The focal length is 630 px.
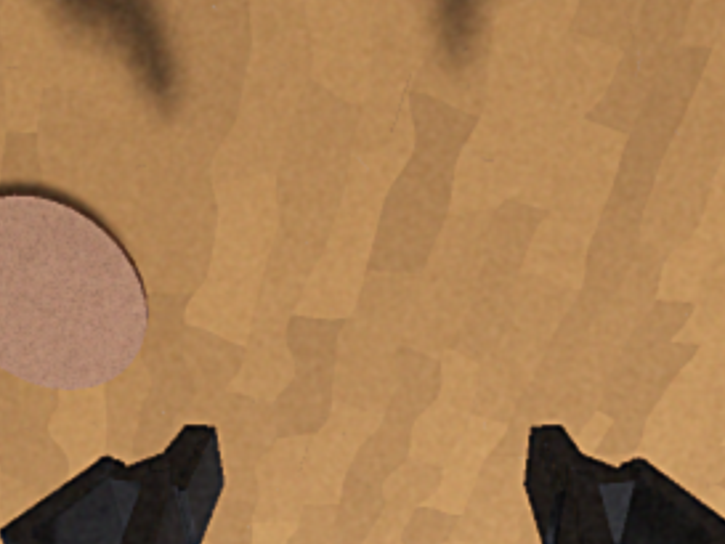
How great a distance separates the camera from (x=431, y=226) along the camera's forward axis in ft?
0.746

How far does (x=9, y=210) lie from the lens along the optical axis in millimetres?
208

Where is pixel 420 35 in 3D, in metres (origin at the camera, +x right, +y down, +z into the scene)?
(0.018, -0.077, 0.192)

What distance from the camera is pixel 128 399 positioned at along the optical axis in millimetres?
261

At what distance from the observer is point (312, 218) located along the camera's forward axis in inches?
8.78

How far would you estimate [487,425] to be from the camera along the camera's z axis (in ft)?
0.922

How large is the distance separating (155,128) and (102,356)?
0.101 m

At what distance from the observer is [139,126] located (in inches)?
7.91

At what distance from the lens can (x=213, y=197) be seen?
216 mm

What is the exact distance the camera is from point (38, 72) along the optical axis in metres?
0.188

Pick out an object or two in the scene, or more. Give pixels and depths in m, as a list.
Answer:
- coaster (46, 290): 0.226 m

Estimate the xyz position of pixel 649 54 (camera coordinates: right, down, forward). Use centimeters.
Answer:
(10.2, -7.8, 19.7)
